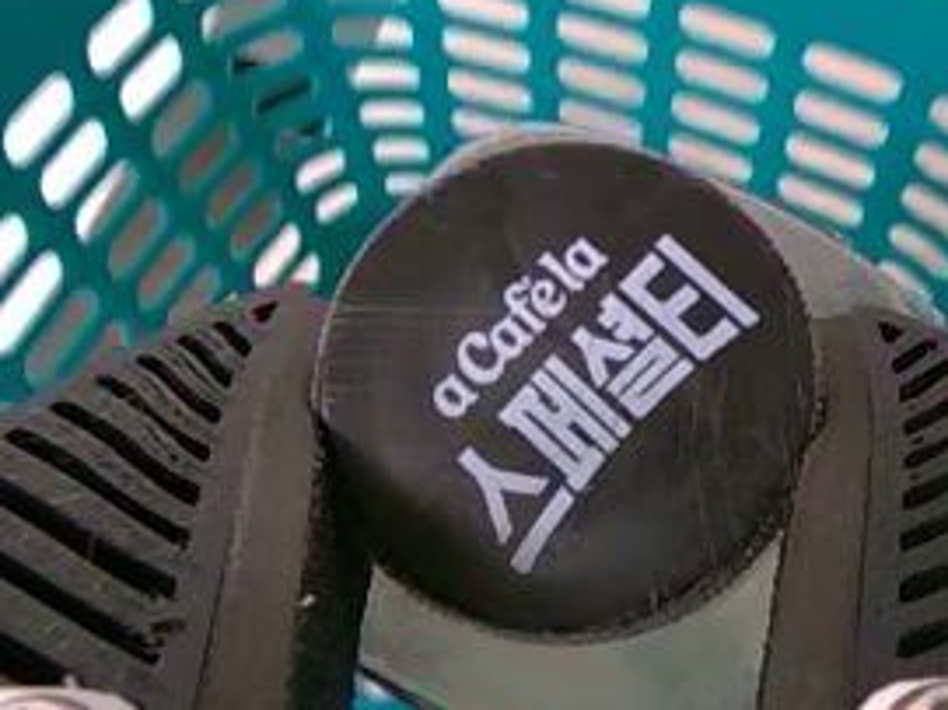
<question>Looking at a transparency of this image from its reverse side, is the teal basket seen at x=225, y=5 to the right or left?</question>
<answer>right</answer>
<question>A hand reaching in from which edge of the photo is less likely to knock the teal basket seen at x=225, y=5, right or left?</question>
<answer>right</answer>
